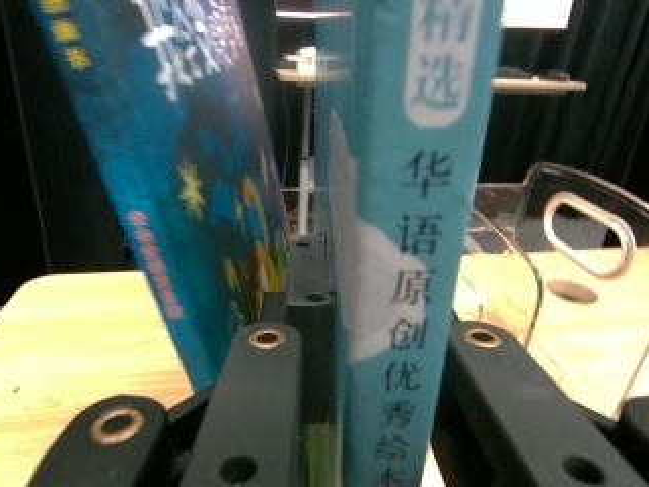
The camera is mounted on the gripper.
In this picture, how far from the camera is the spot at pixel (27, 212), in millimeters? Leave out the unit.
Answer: 1129
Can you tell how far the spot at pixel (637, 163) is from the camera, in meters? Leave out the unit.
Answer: 1.311
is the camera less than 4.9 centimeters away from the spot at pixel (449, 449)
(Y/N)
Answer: N.
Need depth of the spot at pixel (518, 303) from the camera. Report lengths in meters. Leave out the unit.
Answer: 0.255
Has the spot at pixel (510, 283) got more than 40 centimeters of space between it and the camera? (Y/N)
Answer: N.
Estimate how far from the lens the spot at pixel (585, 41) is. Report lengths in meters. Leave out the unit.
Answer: 2.100
